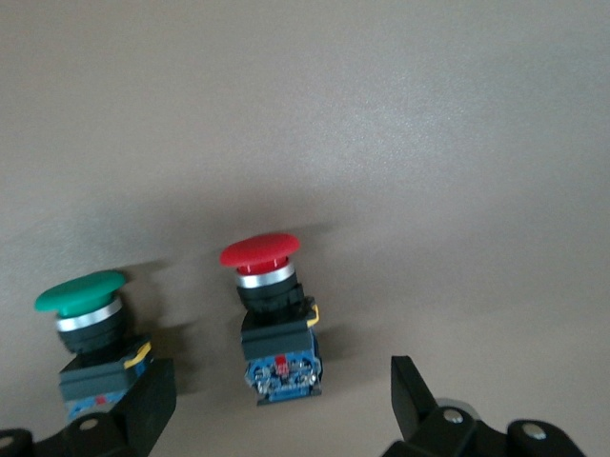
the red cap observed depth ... 17.3 cm.
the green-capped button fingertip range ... 10.4 cm.
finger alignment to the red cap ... Left 1.0 cm / up 4.7 cm.
